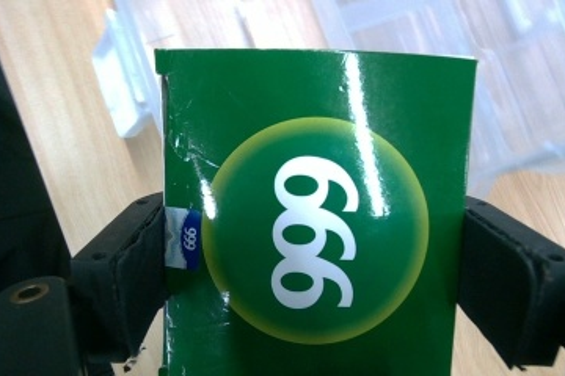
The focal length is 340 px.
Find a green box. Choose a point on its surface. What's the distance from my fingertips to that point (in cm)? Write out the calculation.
Where the fingertips would meet: at (301, 207), depth ~ 11.2 cm
Green box: at (317, 137), depth ~ 7.9 cm
Forward = object depth - fingertip depth = 7.9 - 11.2 = -3.3 cm
Right of the fingertips ~ 0.1 cm
Down from the fingertips ~ -1.8 cm
Straight-line distance = sqrt(forward**2 + right**2 + down**2) = sqrt((-3.3)**2 + 0.1**2 + (-1.8)**2) = 3.8 cm
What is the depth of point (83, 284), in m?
0.064
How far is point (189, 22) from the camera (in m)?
0.309
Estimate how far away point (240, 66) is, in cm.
7.8
